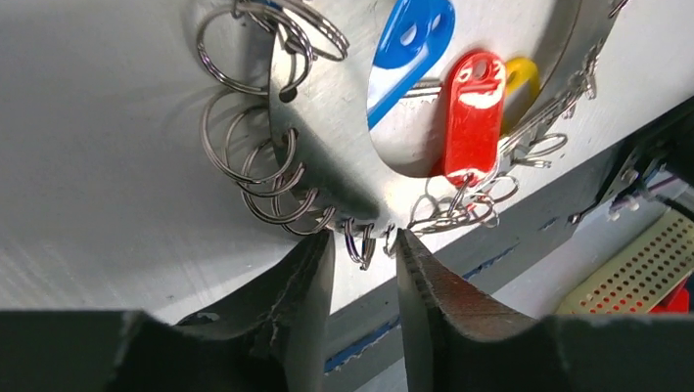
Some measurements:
Of the surface at (116,74) and the surface at (650,285), the one nearer the lens is the surface at (116,74).
From the viewpoint of this photo, the surface at (502,107) is one hundred forty-seven millimetres away.
From the lens, the surface at (621,214) is about four hundred seventy-four millimetres away.
Of the surface at (246,289) and the surface at (29,40), the more remote from the camera is the surface at (246,289).
The scene depth at the surface at (238,4) is eighty millimetres.
The straight-line distance between the surface at (502,107) and the surface at (29,40) is one hundred thirty-two millimetres.
